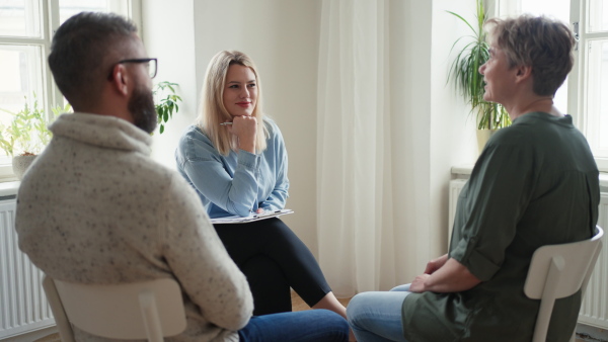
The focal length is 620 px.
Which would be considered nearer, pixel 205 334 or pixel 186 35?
pixel 205 334

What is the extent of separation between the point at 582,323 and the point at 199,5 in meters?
2.32

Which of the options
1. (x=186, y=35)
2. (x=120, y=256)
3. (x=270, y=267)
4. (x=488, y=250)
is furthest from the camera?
(x=186, y=35)

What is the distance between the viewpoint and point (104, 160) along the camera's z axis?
1165 mm

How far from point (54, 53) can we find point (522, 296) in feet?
3.81

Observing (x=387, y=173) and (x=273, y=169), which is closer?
(x=273, y=169)

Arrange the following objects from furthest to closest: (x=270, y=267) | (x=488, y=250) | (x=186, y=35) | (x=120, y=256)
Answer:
(x=186, y=35) → (x=270, y=267) → (x=488, y=250) → (x=120, y=256)

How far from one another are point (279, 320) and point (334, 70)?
2010mm

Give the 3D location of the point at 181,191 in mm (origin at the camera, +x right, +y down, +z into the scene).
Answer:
(-225, 38, 1147)

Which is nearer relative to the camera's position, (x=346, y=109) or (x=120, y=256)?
(x=120, y=256)

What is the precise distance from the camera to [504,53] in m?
1.60

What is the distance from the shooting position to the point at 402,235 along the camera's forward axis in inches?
130

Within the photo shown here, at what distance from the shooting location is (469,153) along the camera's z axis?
3412 mm

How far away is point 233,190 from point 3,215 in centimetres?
111

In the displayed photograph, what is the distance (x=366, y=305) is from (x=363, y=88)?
1.73 metres

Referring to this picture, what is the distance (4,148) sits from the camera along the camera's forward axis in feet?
9.52

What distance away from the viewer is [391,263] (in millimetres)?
3334

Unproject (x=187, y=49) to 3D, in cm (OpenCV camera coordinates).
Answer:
(-57, -60, 308)

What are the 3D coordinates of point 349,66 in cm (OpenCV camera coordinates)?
(24, -55, 326)

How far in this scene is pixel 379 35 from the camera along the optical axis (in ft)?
10.5

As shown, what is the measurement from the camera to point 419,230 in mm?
3227

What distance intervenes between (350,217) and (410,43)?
3.18ft

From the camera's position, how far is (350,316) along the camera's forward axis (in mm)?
1755
